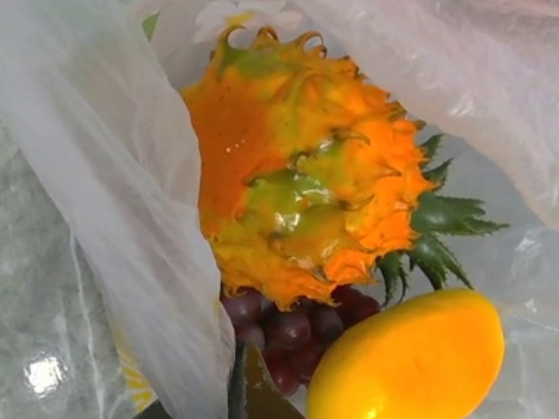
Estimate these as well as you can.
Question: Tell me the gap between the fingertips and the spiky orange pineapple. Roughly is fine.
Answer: 0.07 metres

